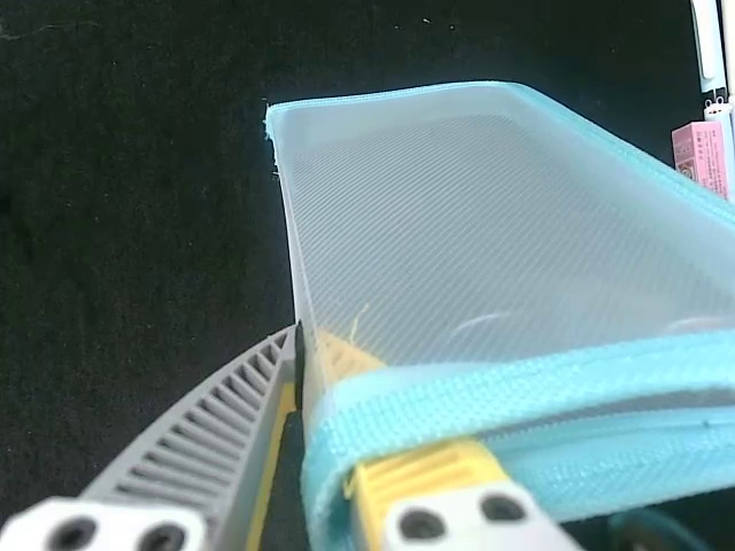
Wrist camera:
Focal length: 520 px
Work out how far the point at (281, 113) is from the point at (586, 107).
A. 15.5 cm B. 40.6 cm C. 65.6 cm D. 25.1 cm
A. 15.5 cm
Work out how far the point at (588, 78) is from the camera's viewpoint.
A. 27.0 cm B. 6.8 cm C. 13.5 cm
A. 27.0 cm
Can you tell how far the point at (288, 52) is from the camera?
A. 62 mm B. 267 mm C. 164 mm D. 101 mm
B. 267 mm
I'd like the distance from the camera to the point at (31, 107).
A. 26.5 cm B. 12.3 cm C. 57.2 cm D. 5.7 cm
A. 26.5 cm
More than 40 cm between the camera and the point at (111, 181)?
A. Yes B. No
B. No
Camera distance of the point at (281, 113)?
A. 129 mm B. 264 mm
B. 264 mm
